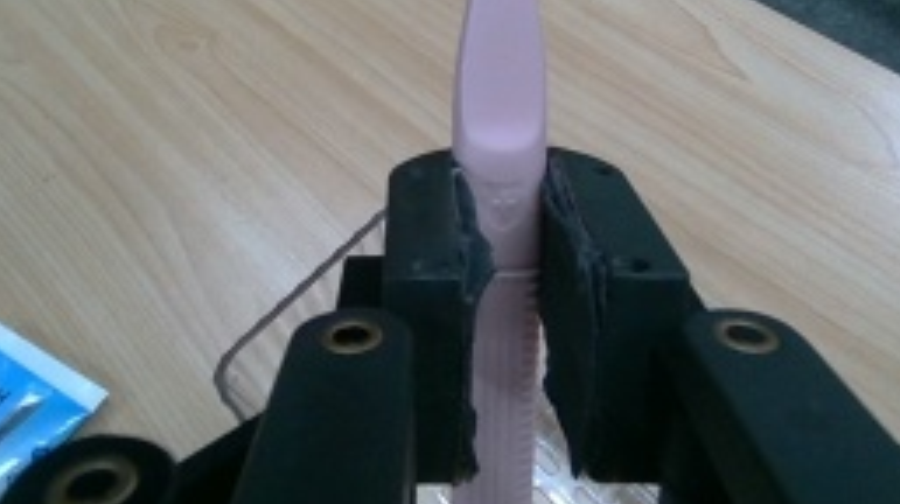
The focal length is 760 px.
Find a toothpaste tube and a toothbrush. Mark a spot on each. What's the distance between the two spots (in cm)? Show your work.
Toothpaste tube: pixel (5, 407), depth ≈ 26.7 cm
Toothbrush: pixel (502, 75), depth ≈ 9.8 cm
Difference across the image ≈ 18.6 cm
Depth difference = 26.7 − 9.8 = 16.9 cm
Straight-line distance = √(difference across the image² + depth difference²) = √(18.6² + 16.9²) = 25.1 cm
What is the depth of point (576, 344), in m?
0.081
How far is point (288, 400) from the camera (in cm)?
6.3
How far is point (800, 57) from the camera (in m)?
0.345
